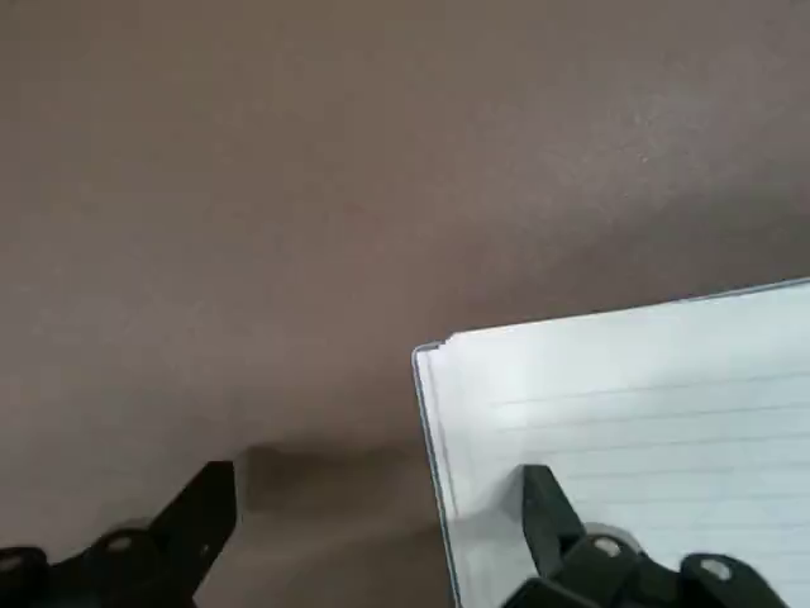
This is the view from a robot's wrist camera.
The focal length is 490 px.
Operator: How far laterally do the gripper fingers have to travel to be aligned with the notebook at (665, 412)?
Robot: 8.2 cm right
